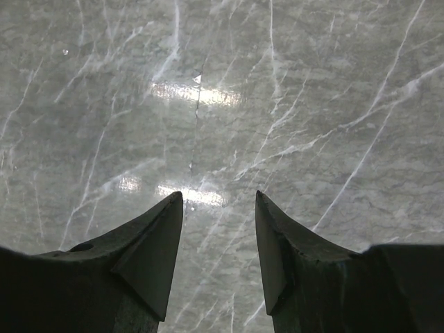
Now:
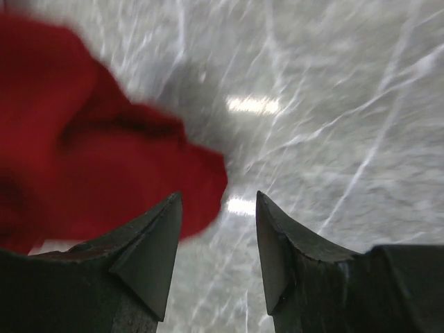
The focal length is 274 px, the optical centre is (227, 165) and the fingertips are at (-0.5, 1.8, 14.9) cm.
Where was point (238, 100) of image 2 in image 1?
[234, 106]
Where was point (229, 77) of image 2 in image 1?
[227, 81]
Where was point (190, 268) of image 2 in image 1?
[176, 273]
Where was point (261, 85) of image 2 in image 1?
[259, 93]
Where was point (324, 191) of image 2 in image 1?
[314, 199]
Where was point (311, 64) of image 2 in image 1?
[309, 77]
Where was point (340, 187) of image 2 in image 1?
[330, 196]
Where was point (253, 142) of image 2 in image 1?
[248, 149]
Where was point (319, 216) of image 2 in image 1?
[308, 222]
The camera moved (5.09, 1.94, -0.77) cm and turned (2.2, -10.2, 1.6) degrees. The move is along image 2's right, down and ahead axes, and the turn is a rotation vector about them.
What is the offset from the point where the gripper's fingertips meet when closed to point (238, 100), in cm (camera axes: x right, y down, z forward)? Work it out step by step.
Match in image 1: (234, 106)
Lens distortion: small
With the camera's turn undone = (234, 106) rotated by (-2.2, 10.2, -1.6) degrees = (282, 115)
Disparity in x = 282 - 238 = 44 px
Pixels from centre = 282 - 227 = 55 px
Depth = (focal length × move right - pixels from centre × move ahead) / disparity = (274 × 5.09 - 55 × (-0.77)) / 44 = (1394.66 - (-42.35)) / 44 = 1437.01 / 44 = 32.7 cm
Right of the camera = (x - centre x) × depth / focal length = (238 - 227) × 32.7 / 274 = 1.3 cm
Down from the camera = (y - centre y) × depth / focal length = (100 - 165) × 32.7 / 274 = -7.8 cm
From the fingertips = (right, down, depth) - fingertips = (1.3, -7.8, 32.7) - (-0.5, 1.8, 14.9) = (1.8, -9.6, 17.8) cm
Between the fingers? no
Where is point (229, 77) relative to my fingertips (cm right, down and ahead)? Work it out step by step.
Match in image 1: (227, 81)
Lens distortion: small
With the camera's turn undone = (227, 81) rotated by (-2.2, 10.2, -1.6) degrees = (274, 91)
Disparity in x = 274 - 229 = 45 px
Pixels from centre = 274 - 227 = 47 px
Depth = (focal length × move right - pixels from centre × move ahead) / disparity = (274 × 5.09 - 47 × (-0.77)) / 45 = (1394.66 - (-36.19)) / 45 = 1430.85 / 45 = 31.8 cm
Right of the camera = (x - centre x) × depth / focal length = (229 - 227) × 31.8 / 274 = 0.2 cm
Down from the camera = (y - centre y) × depth / focal length = (77 - 165) × 31.8 / 274 = -10.2 cm
From the fingertips = (right, down, depth) - fingertips = (0.2, -10.2, 31.8) - (-0.5, 1.8, 14.9) = (0.7, -12.0, 16.9) cm
Between the fingers? no
